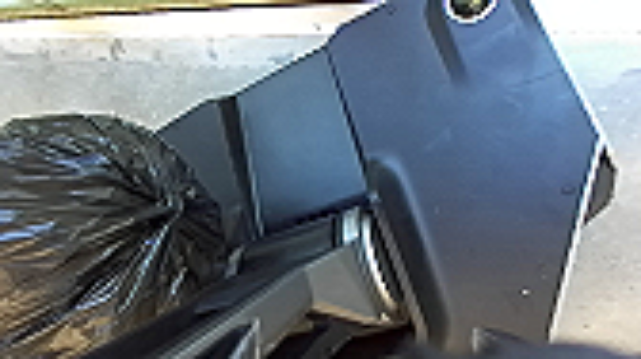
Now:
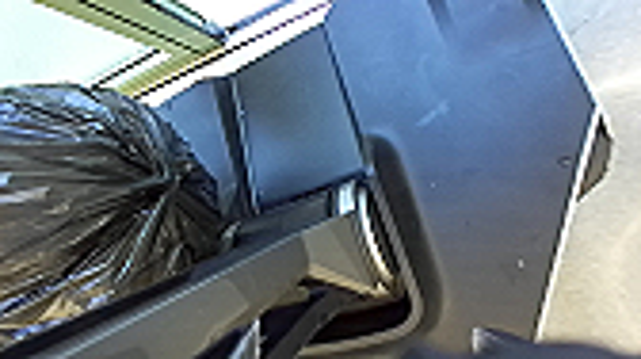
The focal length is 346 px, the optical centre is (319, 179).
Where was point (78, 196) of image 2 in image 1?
[82, 229]
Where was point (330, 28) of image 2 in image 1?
[333, 52]
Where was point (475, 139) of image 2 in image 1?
[479, 167]
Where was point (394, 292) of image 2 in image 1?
[398, 319]
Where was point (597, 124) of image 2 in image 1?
[601, 154]
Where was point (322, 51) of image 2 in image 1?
[326, 73]
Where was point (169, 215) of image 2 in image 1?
[173, 243]
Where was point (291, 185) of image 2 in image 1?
[295, 205]
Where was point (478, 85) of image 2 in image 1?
[483, 113]
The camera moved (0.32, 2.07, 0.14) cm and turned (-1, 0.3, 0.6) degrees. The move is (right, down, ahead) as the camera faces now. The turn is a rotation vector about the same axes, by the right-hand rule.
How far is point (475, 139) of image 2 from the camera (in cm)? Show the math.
Match in image 1: (479, 167)
Lens distortion: small
Without the rotation = (479, 167) rotated by (1, -0.3, -0.6) degrees = (477, 159)
Parallax in y = 159 − 139 = 20 px
Pixels from centre = 159 − 179 = -20 px
Depth = (focal length × move down − pixels from centre × move ahead) ÷ parallax = (346 × 2.07 − (-20) × 0.14) ÷ 20 = (716.22 − (-2.8)) ÷ 20 = 719.02 ÷ 20 = 36.0 cm
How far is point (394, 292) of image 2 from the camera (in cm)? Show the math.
Match in image 1: (398, 319)
Lens distortion: small
Without the rotation = (398, 319) rotated by (1, -0.3, -0.6) degrees = (397, 311)
Parallax in y = 311 − 292 = 19 px
Pixels from centre = 311 − 179 = 132 px
Depth = (focal length × move down − pixels from centre × move ahead) ÷ parallax = (346 × 2.07 − 132 × 0.14) ÷ 19 = (716.22 − 18.48) ÷ 19 = 697.74 ÷ 19 = 36.7 cm
